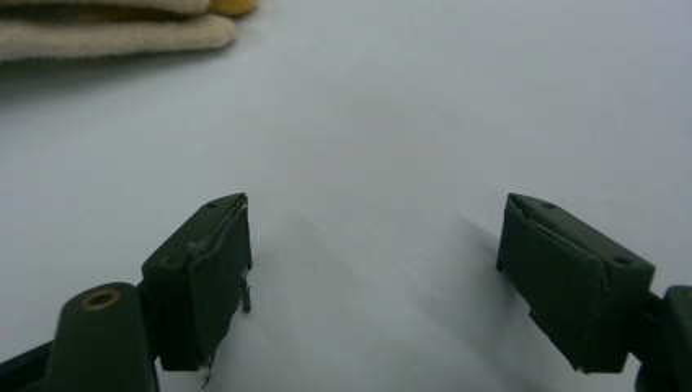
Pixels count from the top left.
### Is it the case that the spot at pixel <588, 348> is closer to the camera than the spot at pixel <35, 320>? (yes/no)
yes

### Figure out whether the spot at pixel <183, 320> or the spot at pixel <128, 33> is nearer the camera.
the spot at pixel <183, 320>

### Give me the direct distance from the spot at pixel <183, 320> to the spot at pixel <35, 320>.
2.8 inches

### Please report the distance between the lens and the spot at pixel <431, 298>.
4.0 inches

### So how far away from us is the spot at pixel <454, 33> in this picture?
6.3 inches

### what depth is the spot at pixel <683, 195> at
4.7 inches

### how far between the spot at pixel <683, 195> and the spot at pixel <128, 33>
8.3 inches

